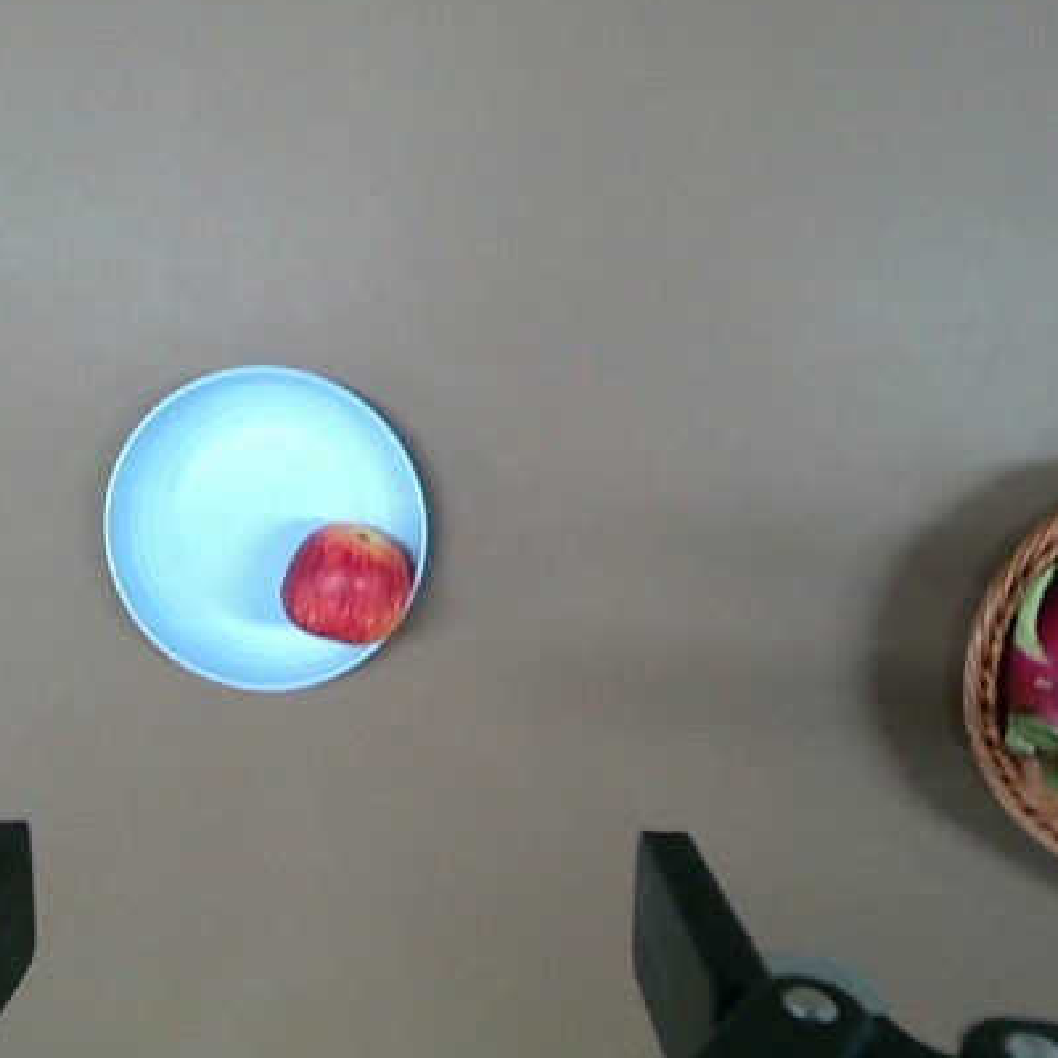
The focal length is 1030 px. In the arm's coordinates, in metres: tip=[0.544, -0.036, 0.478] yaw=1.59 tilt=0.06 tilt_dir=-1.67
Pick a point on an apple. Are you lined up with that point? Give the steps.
Apple: pixel (347, 585)
Where the gripper would land: (427, 543)
Gap right in the picture: about -0.043 m
Gap up in the picture: about -0.017 m
Picture right, in the arm's axes = (cos(yaw), sin(yaw)) = (cos(1.59), sin(1.59)) = (-0.019, 1.000)
Picture up, in the arm's axes = (-sin(yaw), cos(yaw)) = (-1.000, -0.019)
Move = gap right * picture right + gap up * picture up = -0.043 * (-0.019, 1.000) + (-0.017) * (-1.000, -0.019) = (0.018, -0.043) m
New position = tip + move = (0.544, -0.036) + (0.018, -0.043) = (0.562, -0.079) m
Distance to move = sqrt(0.018^2 + (-0.043)^2) = 0.047 m
Lined up (within 0.02 m)? 0.047 >= 0.02, so no
